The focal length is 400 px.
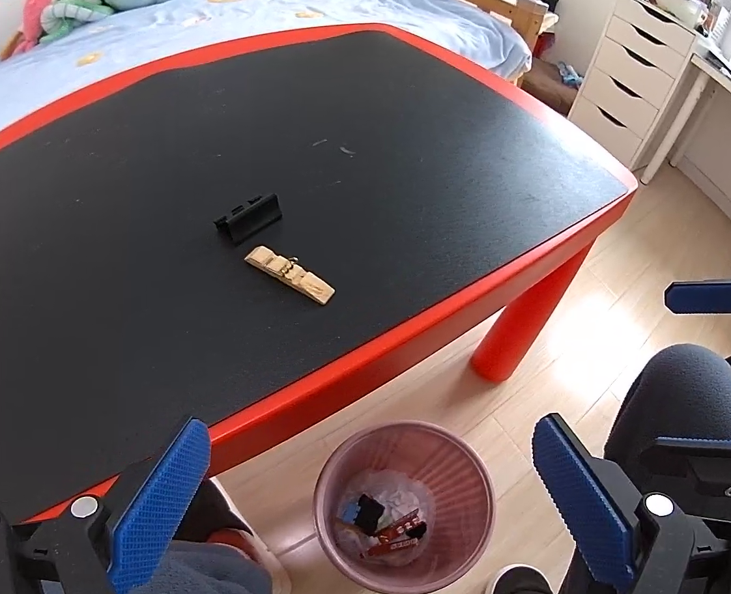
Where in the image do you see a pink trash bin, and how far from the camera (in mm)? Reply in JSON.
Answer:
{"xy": [404, 521], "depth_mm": 539}

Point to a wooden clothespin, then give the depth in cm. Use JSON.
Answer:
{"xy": [290, 274], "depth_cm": 22.8}

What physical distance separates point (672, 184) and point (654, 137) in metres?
0.353

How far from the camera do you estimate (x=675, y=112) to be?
3.465 feet

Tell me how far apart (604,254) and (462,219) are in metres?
0.940

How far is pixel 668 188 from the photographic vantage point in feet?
4.366

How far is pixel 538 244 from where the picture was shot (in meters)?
0.277

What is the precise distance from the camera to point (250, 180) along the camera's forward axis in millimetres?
286

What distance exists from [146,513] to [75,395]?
0.156 meters

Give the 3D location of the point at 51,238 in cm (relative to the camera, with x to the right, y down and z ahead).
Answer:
(-24.2, -4.8, 23.8)

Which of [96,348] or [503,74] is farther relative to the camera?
[503,74]

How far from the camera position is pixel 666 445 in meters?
0.102

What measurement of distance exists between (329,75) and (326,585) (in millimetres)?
698

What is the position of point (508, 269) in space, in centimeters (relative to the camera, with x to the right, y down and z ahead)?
(9.6, -1.9, 25.8)

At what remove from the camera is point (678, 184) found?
138.0 centimetres

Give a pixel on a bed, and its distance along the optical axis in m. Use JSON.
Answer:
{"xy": [238, 14], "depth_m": 0.777}

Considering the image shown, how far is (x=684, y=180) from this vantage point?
1425 millimetres

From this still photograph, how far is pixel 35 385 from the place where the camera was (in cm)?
17.3

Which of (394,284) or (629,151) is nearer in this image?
(394,284)

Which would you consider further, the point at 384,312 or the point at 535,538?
the point at 535,538
